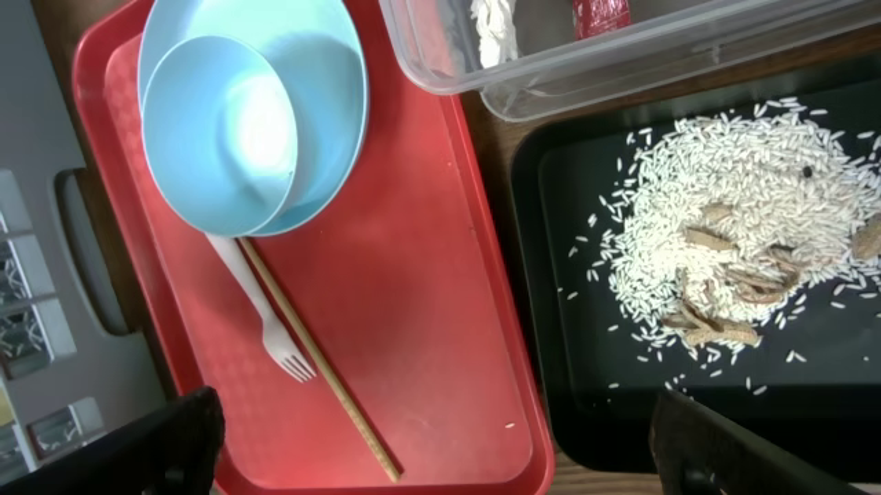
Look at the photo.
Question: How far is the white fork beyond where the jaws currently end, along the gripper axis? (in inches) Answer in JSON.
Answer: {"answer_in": 7.9}

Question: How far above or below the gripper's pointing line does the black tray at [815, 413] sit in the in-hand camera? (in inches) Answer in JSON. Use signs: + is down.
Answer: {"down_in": 4.1}

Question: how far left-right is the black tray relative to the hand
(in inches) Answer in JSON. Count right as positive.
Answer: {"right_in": 7.8}

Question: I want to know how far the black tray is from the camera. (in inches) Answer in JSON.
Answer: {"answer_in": 9.1}

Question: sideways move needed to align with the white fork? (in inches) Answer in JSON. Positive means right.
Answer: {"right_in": -4.6}

